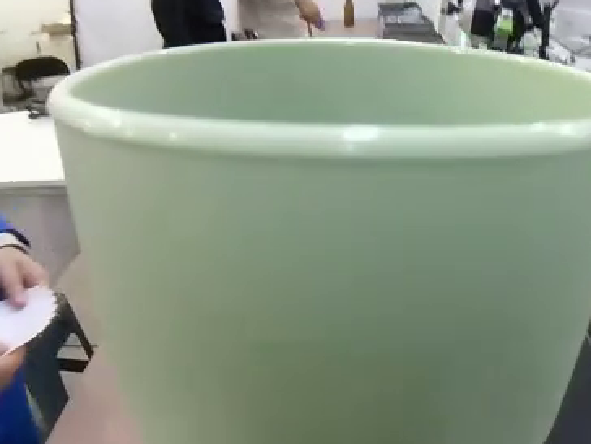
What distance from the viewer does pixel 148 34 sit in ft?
9.197

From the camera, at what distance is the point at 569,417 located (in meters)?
0.469

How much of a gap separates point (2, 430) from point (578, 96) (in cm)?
69.2

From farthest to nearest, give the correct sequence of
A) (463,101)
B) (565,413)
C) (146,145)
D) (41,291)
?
(41,291)
(565,413)
(463,101)
(146,145)

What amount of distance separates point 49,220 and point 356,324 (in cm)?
164.9

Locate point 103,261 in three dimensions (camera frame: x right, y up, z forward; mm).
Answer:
(-22, -4, 65)

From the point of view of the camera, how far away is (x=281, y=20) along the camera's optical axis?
93.52 inches

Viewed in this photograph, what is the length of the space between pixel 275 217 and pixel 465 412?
34 mm

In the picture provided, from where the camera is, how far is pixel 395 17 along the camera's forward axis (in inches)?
97.46

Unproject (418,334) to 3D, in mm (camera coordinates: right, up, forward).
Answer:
(12, -11, 57)

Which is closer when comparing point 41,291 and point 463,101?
point 463,101

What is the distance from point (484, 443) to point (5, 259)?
60.6 centimetres

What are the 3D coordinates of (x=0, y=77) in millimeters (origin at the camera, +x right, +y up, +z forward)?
(-2788, 1361, 4969)

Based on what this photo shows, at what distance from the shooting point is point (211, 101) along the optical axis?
0.107m

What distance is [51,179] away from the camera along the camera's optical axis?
1130 mm

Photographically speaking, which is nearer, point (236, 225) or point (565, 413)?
point (236, 225)

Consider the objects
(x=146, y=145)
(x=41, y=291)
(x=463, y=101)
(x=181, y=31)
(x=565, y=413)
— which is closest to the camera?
(x=146, y=145)

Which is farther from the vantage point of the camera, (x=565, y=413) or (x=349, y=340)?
(x=565, y=413)

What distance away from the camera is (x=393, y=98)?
11.6cm

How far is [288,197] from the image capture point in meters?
0.051

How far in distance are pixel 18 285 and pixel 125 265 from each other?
22.22 inches

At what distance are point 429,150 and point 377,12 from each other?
296.2cm

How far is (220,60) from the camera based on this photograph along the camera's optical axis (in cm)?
10.7
